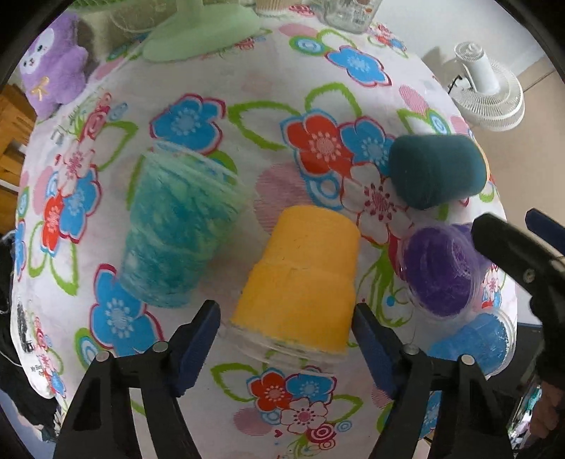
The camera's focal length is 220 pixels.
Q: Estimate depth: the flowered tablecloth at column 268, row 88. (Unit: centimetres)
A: 17.1 cm.
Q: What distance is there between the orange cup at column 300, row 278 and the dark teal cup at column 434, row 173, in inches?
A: 5.0 in.
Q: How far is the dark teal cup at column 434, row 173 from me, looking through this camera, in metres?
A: 0.126 m.
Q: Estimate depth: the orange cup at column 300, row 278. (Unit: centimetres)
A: 9.7 cm.
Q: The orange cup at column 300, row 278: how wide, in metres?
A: 0.056 m.
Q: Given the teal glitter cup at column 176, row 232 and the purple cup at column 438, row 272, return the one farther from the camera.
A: The purple cup.
